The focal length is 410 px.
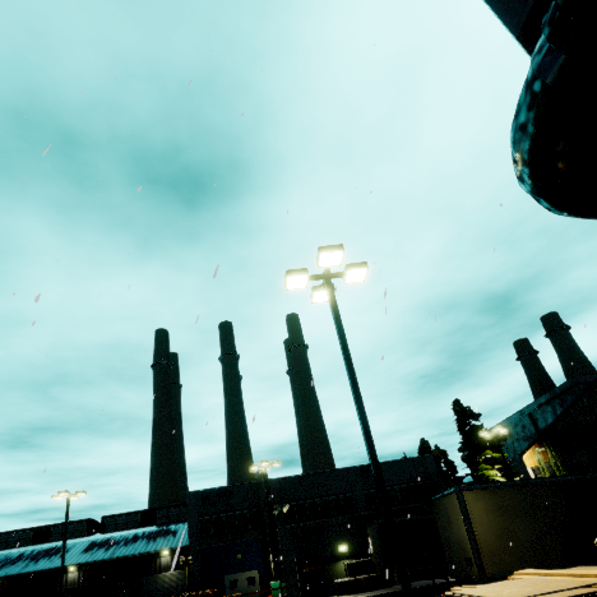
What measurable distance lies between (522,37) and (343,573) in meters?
32.3

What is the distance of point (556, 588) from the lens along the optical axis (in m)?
5.71

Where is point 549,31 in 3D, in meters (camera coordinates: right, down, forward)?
(2.31, -2.43, 4.19)

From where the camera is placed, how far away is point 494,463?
3598cm

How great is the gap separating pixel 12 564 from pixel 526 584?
157ft

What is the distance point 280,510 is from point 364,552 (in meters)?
10.5

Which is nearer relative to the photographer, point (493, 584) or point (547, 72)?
point (547, 72)

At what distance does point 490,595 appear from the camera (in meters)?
6.09

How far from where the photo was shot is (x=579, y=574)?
6.51 metres

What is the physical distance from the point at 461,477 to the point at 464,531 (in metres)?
61.4

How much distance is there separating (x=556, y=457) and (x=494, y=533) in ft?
70.0

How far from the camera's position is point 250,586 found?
33369 mm

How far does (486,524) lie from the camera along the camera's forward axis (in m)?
13.0

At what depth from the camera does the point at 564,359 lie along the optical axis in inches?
2241

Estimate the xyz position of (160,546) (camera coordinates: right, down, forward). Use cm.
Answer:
(-1332, 2400, 3618)

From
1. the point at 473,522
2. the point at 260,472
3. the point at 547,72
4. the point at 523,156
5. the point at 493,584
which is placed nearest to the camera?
the point at 547,72

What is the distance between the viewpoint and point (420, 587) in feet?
79.0

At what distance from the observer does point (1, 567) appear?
3537 centimetres

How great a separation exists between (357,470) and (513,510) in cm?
2833

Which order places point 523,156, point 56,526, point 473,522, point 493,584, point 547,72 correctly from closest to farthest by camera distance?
point 547,72
point 523,156
point 493,584
point 473,522
point 56,526

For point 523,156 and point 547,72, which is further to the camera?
point 523,156

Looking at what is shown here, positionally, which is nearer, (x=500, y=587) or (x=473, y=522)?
(x=500, y=587)

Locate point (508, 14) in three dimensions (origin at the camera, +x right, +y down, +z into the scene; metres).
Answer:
(2.96, -3.96, 6.43)
